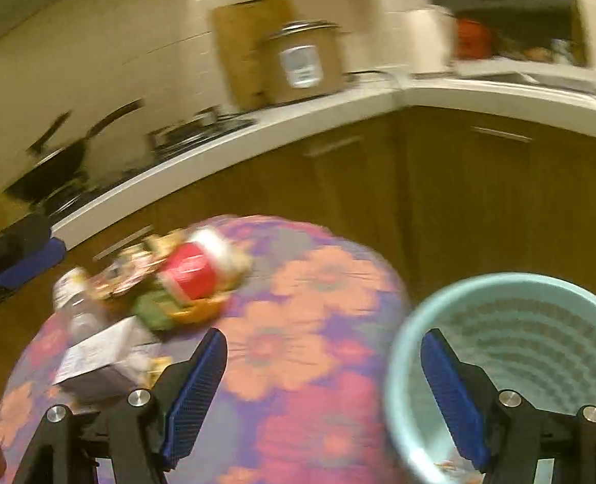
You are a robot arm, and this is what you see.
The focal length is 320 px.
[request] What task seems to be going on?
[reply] The gripper seems to be sorting or clearing the pile of items on the table, perhaps into the basket.
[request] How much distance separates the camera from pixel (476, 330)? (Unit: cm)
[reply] 32.7 cm
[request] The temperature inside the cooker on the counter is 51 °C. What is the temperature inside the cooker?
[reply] 51 °C
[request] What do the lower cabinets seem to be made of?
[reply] Brown wood
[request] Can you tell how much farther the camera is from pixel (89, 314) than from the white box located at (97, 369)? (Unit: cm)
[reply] 12.9 cm
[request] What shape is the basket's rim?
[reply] Round
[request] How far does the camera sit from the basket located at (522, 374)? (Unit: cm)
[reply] 32.2 cm
